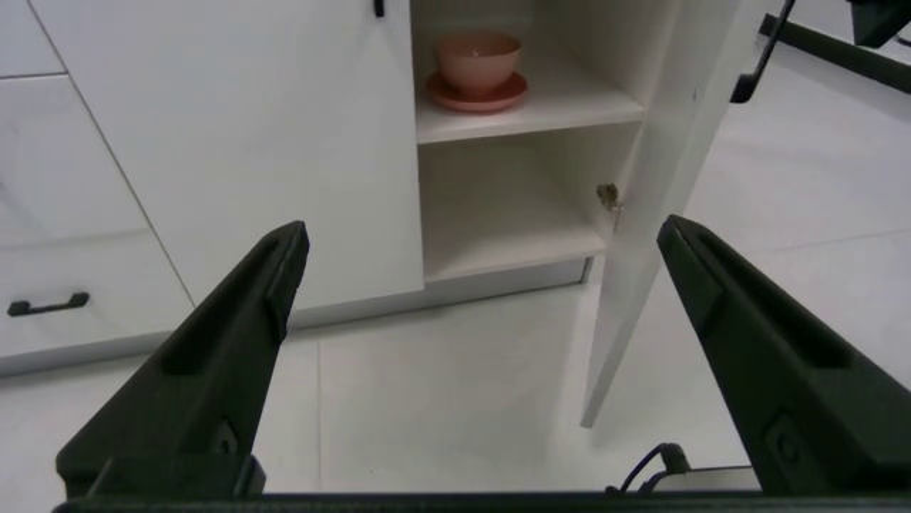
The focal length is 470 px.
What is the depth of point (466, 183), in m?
1.02
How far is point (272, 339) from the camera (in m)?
0.11
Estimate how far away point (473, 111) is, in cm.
71.3
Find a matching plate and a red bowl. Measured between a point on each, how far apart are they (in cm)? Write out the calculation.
Matching plate: at (477, 97), depth ≈ 71.5 cm
Red bowl: at (477, 60), depth ≈ 68.7 cm
Gap across the image ≈ 4.5 cm
Depth gap = 71.5 - 68.7 = 2.8 cm
Distance = √(gap across the image² + depth gap²) = √(4.5² + 2.8²) = 5.3 cm
